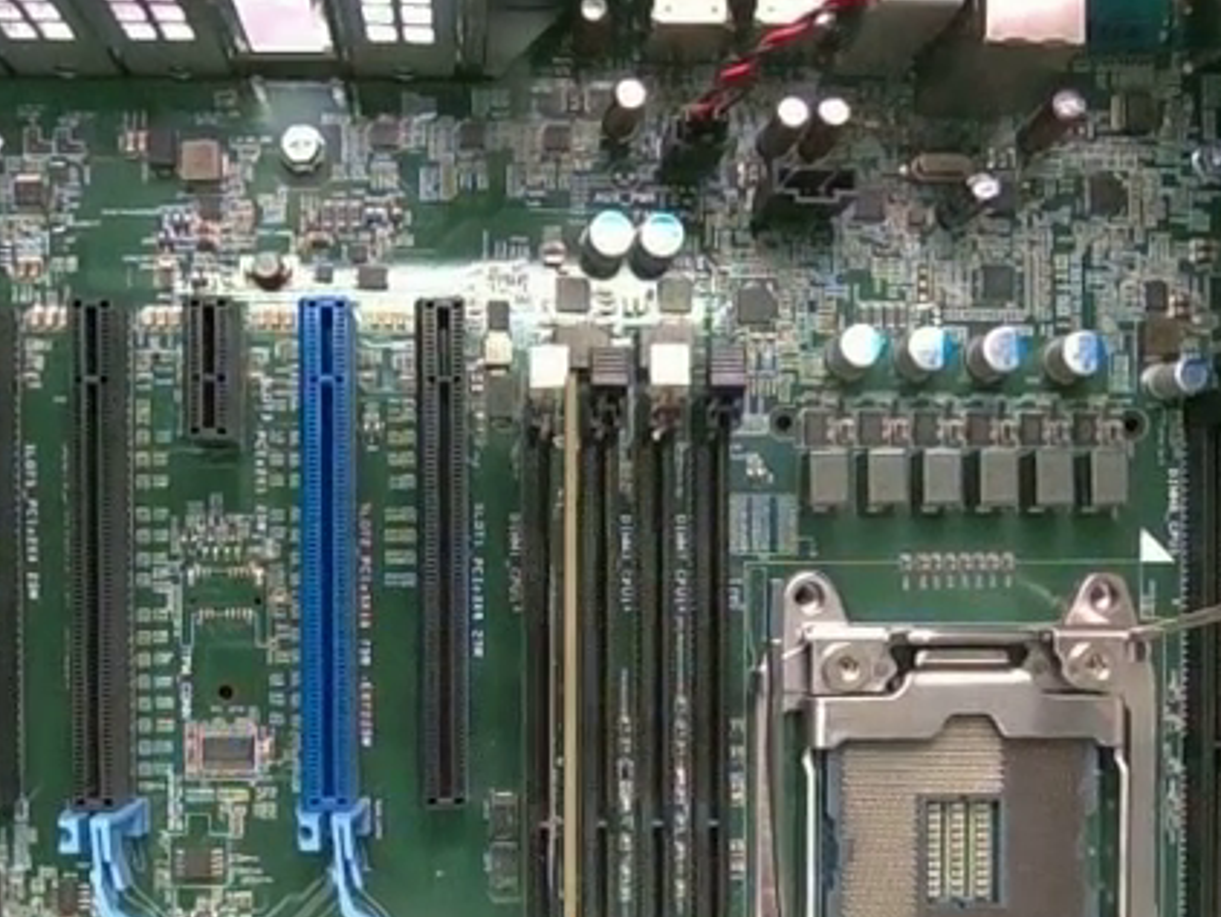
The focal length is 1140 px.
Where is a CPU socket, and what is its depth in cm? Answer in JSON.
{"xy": [953, 779], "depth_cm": 20.9}
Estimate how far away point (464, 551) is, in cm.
20.6
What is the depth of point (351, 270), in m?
0.208
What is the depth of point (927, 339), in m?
0.203
